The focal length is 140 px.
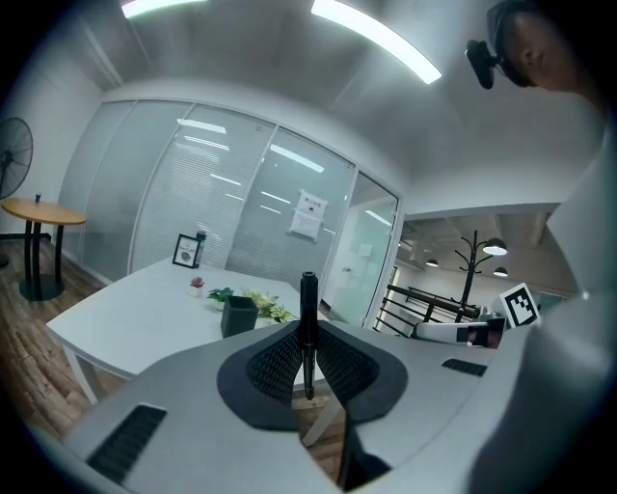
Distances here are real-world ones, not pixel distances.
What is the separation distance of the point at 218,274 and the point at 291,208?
3.238 feet

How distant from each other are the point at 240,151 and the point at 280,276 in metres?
1.440

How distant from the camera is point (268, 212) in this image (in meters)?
1.468

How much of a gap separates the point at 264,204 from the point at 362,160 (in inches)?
60.07

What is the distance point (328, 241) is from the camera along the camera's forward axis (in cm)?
170.8

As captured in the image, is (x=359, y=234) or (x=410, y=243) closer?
(x=359, y=234)

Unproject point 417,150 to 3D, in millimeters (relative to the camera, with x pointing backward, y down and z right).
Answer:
(-2003, -1820, 2022)

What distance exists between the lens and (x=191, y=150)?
1.147m

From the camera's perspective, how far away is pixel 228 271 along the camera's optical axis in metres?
1.052

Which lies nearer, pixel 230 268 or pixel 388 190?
pixel 230 268

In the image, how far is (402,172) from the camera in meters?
2.106

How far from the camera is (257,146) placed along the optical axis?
1.385 meters

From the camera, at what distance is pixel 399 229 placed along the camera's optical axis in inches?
82.42

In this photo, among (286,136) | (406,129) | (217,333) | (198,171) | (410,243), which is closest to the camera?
(217,333)

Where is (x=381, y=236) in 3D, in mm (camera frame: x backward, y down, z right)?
(-2214, -186, 1183)

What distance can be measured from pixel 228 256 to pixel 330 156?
1.689 m

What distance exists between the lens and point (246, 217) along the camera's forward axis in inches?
54.92

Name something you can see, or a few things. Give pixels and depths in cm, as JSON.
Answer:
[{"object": "black marker", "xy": [308, 328], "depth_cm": 9.9}]
